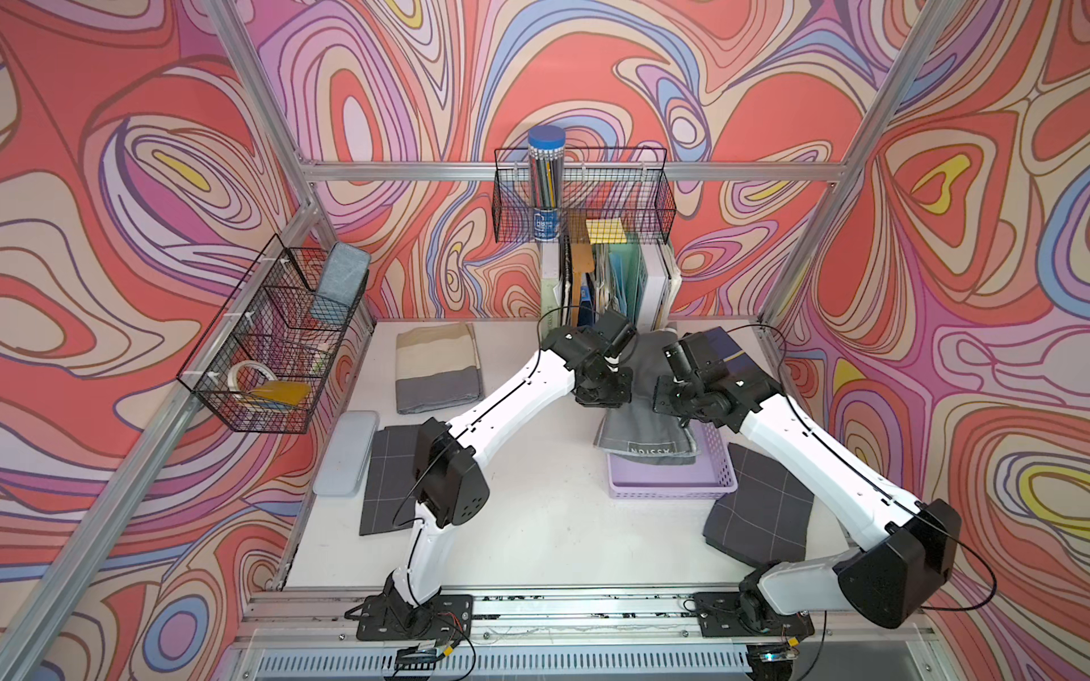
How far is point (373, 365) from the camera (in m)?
1.136
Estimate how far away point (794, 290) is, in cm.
114.1
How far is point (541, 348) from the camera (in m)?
0.586
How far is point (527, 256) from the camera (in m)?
1.107
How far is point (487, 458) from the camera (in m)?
0.522
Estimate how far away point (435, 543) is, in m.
0.568
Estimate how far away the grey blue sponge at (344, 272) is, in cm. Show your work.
Opposite edges: (335, 300), (353, 245)
True size ≈ 11.5 cm
Size in pixels = √((353 - 335)² + (300 - 245)²) = 58 px
Focal length ≈ 420 px
Depth = focal length · true size / size in pixels = 420 · 11.5 / 58 = 83.3 cm
